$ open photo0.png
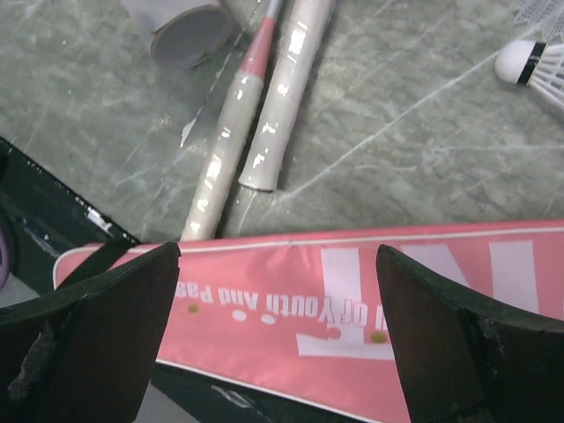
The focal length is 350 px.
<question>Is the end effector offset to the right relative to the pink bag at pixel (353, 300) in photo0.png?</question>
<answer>No</answer>
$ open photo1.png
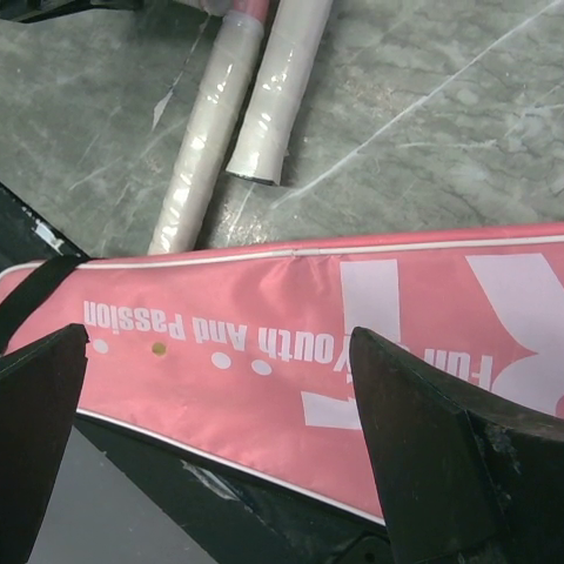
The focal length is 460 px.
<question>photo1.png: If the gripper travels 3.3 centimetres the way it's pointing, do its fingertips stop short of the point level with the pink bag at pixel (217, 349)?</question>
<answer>Yes</answer>
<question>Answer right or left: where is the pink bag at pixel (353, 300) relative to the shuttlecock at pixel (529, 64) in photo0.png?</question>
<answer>left</answer>
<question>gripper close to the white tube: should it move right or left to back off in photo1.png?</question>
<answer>left</answer>
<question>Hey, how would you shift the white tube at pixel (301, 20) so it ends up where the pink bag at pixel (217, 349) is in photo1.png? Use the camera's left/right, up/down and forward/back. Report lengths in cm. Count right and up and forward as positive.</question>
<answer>[-4.3, -17.2, 2.9]</answer>
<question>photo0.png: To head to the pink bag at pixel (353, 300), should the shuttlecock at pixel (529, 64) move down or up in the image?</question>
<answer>down</answer>
